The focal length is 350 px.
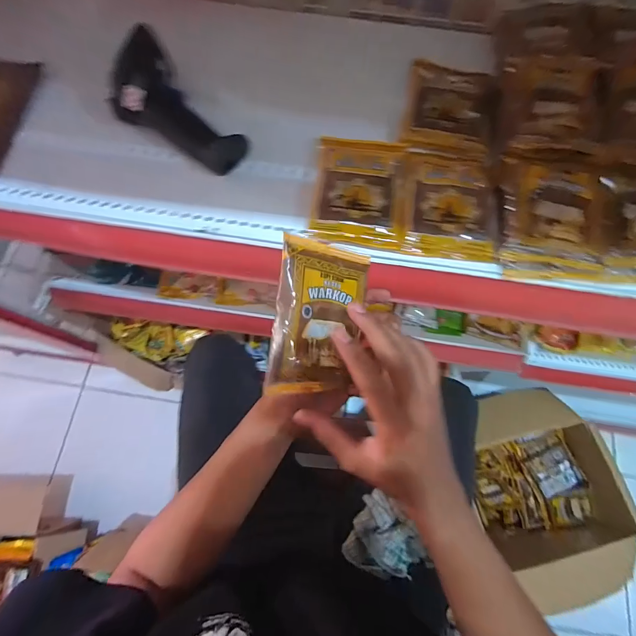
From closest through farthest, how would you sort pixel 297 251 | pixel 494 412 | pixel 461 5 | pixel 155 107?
pixel 297 251, pixel 155 107, pixel 461 5, pixel 494 412

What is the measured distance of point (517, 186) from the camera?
0.347 m

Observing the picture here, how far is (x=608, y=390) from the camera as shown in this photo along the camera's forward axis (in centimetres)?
101.9

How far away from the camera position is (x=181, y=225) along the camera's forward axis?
363mm

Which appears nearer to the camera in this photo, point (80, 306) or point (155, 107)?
point (155, 107)

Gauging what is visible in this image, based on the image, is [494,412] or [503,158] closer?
[503,158]

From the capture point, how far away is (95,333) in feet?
2.652

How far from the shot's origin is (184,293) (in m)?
0.612

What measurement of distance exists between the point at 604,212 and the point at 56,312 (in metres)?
0.933

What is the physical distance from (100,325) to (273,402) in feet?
2.241

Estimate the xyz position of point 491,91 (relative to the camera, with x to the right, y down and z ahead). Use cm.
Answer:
(19.1, -25.0, 38.1)

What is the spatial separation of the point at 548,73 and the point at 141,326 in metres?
0.830

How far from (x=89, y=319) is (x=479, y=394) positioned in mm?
1002

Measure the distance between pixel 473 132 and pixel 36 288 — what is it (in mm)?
843

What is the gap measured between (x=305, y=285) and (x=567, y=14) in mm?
461

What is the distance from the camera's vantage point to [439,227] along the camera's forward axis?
13.82 inches

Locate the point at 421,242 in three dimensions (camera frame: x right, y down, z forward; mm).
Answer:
(105, -76, 350)

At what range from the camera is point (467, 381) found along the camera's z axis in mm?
961

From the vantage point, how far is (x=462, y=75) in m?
0.400

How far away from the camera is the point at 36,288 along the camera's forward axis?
72.6cm

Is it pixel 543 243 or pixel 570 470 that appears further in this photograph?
pixel 570 470

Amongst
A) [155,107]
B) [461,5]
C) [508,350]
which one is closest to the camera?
[155,107]

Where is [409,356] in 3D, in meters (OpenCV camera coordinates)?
(0.068, 0.028, 0.255)
